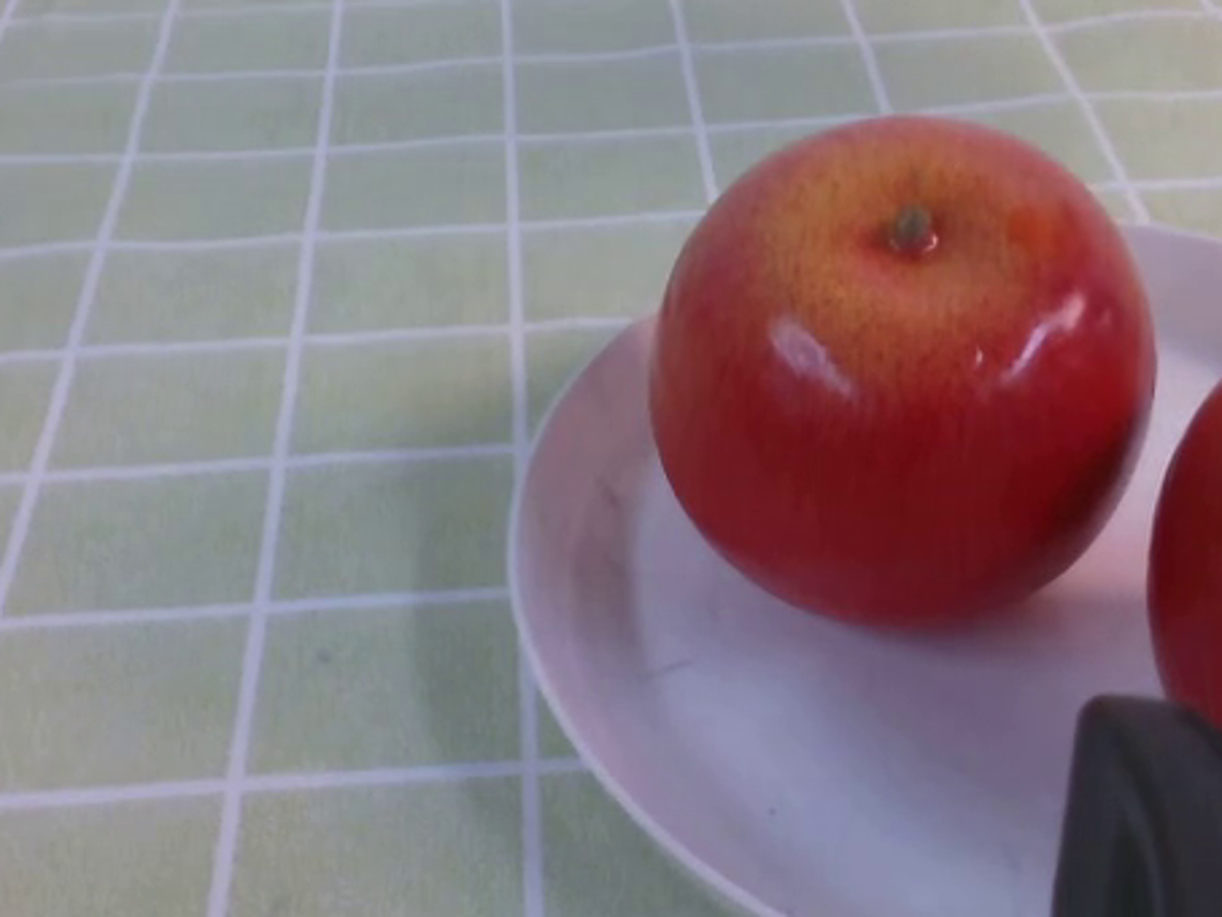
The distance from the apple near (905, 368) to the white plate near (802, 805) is seven centimetres.
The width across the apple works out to eight centimetres.
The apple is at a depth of twenty-three centimetres.
